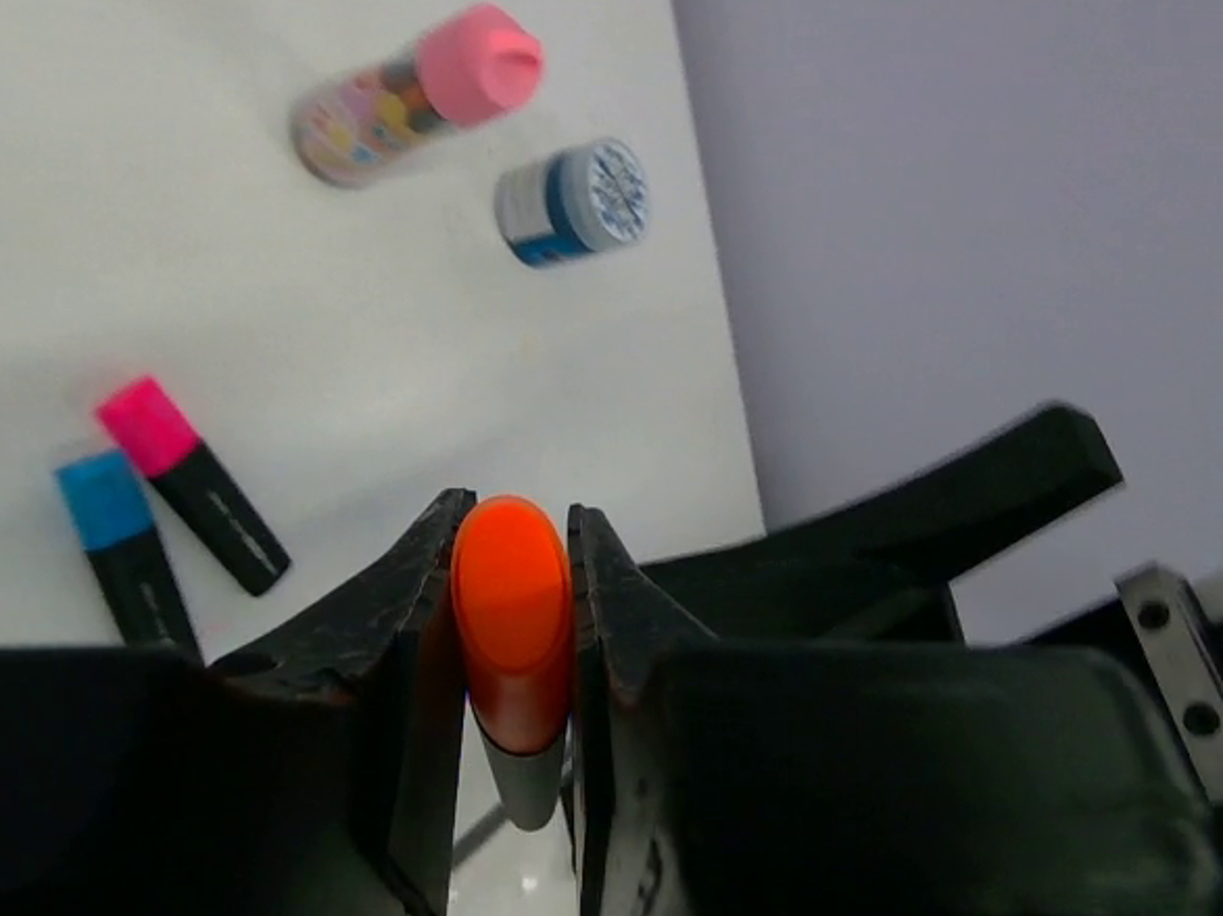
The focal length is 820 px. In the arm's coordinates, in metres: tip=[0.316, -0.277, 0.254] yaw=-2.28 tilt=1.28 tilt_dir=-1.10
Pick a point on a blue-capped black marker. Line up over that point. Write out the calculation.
Blue-capped black marker: pixel (103, 493)
Spot straight below the gripper: (20, 548)
Offset right in the picture ≈ 0.019 m
Offset up in the picture ≈ 0.022 m
Picture right, in the arm's axes = (cos(yaw), sin(yaw)) = (cos(-2.28), sin(-2.28)) = (-0.651, -0.759)
Picture up, in the arm's axes = (-sin(yaw), cos(yaw)) = (0.759, -0.651)
Move = offset right · picture right + offset up · picture up = 0.019 · (-0.651, -0.759) + 0.022 · (0.759, -0.651) = (0.004, -0.029) m
Target = tip + move = (0.316, -0.277) + (0.004, -0.029) = (0.320, -0.306) m
Distance to move = √(0.004² + (-0.029)²) = 0.029 m
Lined up before moving (within 0.02 m)? 0.029 ≥ 0.02, so no
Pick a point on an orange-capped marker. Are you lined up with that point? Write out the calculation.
Orange-capped marker: pixel (510, 564)
Spot straight below the gripper: (20, 548)
Offset right in the picture ≈ -0.038 m (measured parallel to the ground, though from here the point appears right of the landing spot)
Offset up in the picture ≈ -0.010 m
Picture right, in the arm's axes = (cos(yaw), sin(yaw)) = (cos(-2.28), sin(-2.28)) = (-0.651, -0.759)
Picture up, in the arm's axes = (-sin(yaw), cos(yaw)) = (0.759, -0.651)
Move = offset right · picture right + offset up · picture up = -0.038 · (-0.651, -0.759) + (-0.010) · (0.759, -0.651) = (0.017, 0.035) m
Target = tip + move = (0.316, -0.277) + (0.017, 0.035) = (0.333, -0.242) m
Distance to move = √(0.017² + 0.035²) = 0.039 m
Lined up (within 0.02 m)? 0.039 ≥ 0.02, so no
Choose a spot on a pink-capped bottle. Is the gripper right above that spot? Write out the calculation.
Pink-capped bottle: pixel (468, 74)
Spot straight below the gripper: (20, 548)
Offset right in the picture ≈ 0.086 m
Offset up in the picture ≈ 0.183 m
Picture right, in the arm's axes = (cos(yaw), sin(yaw)) = (cos(-2.28), sin(-2.28)) = (-0.651, -0.759)
Picture up, in the arm's axes = (-sin(yaw), cos(yaw)) = (0.759, -0.651)
Move = offset right · picture right + offset up · picture up = 0.086 · (-0.651, -0.759) + 0.183 · (0.759, -0.651) = (0.083, -0.184) m
Target = tip + move = (0.316, -0.277) + (0.083, -0.184) = (0.399, -0.461) m
Distance to move = √(0.083² + (-0.184)²) = 0.202 m
Lined up (within 0.02 m)? 0.202 ≥ 0.02, so no
